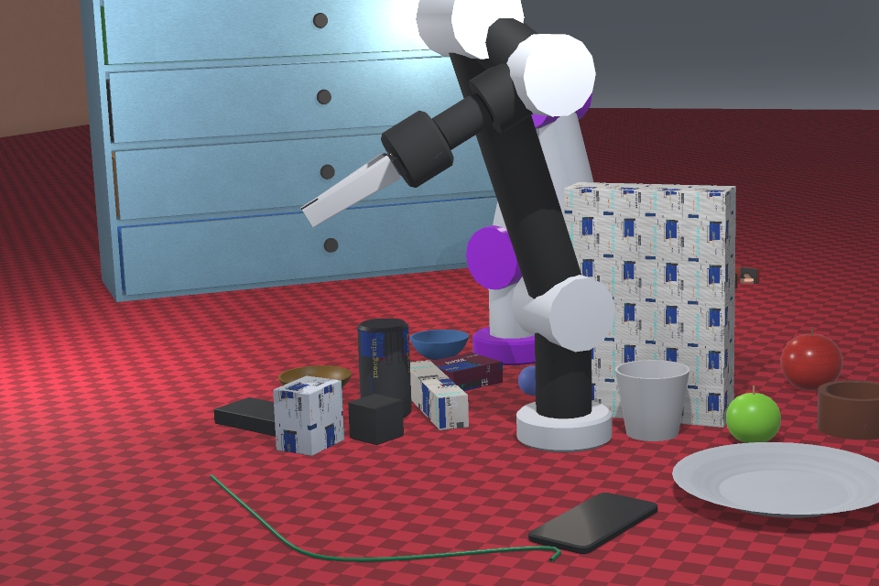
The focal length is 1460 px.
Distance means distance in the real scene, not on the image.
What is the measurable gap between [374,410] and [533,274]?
0.256 metres

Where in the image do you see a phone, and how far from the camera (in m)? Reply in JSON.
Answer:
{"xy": [592, 523], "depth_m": 1.469}

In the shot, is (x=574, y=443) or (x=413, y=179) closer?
(x=413, y=179)

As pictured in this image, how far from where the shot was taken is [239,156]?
2.670 m

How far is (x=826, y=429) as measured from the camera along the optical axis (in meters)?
1.756

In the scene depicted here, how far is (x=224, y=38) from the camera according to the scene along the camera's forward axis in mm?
2622

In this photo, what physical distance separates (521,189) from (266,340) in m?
0.788

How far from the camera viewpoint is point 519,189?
1.657m

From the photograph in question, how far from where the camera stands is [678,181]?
4.008 meters

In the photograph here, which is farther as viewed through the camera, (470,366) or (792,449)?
(470,366)

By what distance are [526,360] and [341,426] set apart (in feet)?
1.374

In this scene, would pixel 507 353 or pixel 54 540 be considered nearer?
pixel 54 540

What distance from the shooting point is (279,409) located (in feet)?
5.735

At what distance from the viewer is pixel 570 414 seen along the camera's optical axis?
1733mm

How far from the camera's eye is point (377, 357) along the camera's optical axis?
1.849 m

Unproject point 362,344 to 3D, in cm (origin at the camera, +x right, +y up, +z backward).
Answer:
(-9.9, -6.6, -185.8)

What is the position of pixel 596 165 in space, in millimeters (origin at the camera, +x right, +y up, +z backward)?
(477, 388, -4428)

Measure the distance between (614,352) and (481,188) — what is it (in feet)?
3.459
